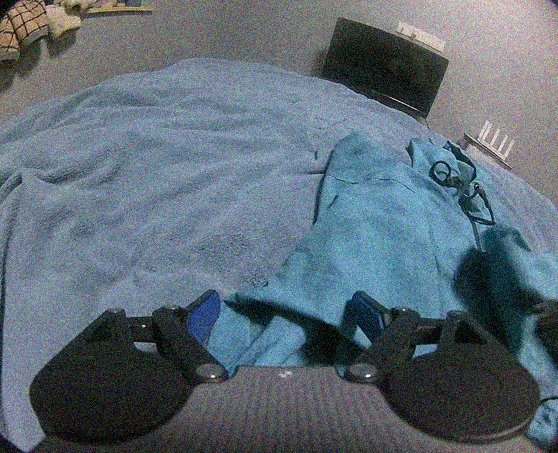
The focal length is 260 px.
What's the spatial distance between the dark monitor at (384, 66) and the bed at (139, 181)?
about 1.764 m

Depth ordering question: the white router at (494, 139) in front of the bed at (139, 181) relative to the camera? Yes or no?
no

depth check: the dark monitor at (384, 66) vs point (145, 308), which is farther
the dark monitor at (384, 66)

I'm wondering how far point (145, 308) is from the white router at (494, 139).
about 2.228 m

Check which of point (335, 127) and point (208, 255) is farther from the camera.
point (335, 127)

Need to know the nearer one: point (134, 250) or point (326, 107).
point (134, 250)

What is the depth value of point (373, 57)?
about 1.375 m

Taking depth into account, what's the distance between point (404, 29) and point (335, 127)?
about 1.641 m

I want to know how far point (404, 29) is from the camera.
about 1.288 m

